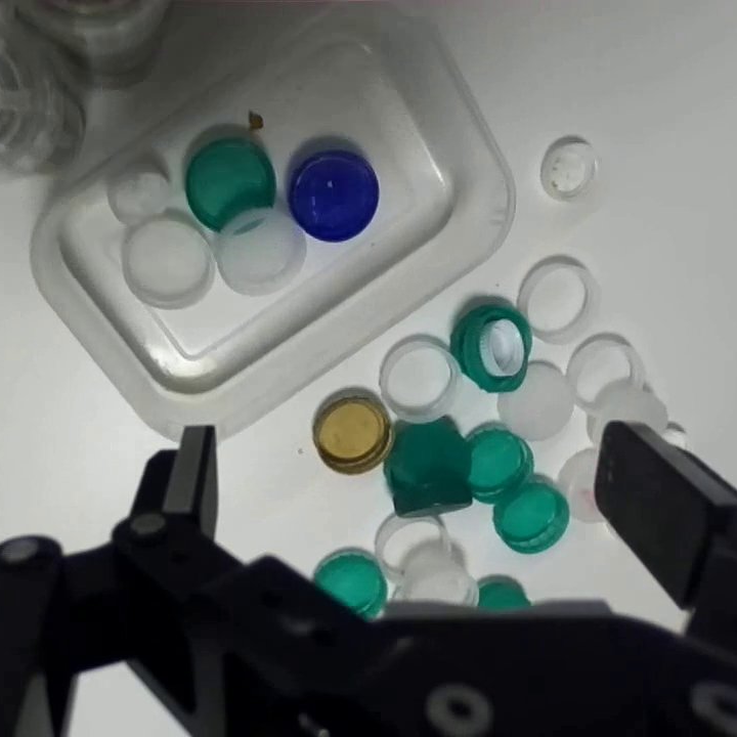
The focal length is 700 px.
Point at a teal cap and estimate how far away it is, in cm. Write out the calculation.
Location: (499, 448)
Opposite edges: (470, 465), (533, 463)
Size in pixels = √((533 − 470)² + (465 − 463)²) = 63 px
Real size ≈ 3.4 cm
Distance from the camera = focal length × real size ÷ size in pixels = 700 × 3.4 ÷ 63 = 37.8 cm
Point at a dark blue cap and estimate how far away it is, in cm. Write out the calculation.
Location: (335, 180)
Opposite edges: (334, 150), (334, 242)
Size in pixels = 242 − 150 = 92 px
Real size ≈ 4.0 cm
Distance from the camera = focal length × real size ÷ size in pixels = 700 × 4.0 ÷ 92 = 30.4 cm
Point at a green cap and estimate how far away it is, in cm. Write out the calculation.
Location: (530, 515)
Opposite edges: (502, 540), (562, 496)
Size in pixels = √((562 − 502)² + (540 − 496)²) = 74 px
Real size ≈ 4.1 cm
Distance from the camera = focal length × real size ÷ size in pixels = 700 × 4.1 ÷ 74 = 38.8 cm
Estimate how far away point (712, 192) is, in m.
0.360
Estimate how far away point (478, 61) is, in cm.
32.2
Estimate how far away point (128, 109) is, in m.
0.300
